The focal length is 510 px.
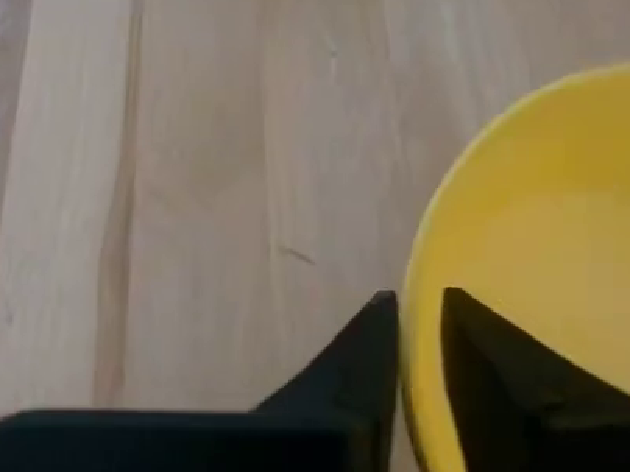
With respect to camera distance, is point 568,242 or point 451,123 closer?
point 568,242

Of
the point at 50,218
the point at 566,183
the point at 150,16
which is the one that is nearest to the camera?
the point at 566,183

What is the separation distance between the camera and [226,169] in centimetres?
18.1

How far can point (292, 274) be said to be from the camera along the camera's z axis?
0.165 m

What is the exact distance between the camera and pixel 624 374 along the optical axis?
0.124 meters

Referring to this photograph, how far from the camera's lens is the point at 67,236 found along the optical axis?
18.3 centimetres

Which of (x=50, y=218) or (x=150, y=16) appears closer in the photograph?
(x=50, y=218)

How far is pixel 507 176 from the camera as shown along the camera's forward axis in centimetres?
12.0

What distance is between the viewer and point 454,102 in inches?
6.80

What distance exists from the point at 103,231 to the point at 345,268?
0.280 ft

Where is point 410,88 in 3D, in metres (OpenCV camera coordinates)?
(0.035, -0.053, 0.178)

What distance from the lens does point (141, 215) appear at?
0.594ft

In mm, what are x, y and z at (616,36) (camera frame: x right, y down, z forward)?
(109, -72, 169)

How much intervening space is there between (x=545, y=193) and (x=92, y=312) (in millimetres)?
144

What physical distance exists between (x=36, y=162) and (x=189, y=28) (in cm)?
7.6

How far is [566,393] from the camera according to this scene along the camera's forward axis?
6.0cm

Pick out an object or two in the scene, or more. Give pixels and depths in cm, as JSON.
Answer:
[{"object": "small round yellow bowl", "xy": [629, 268], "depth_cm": 12.7}]
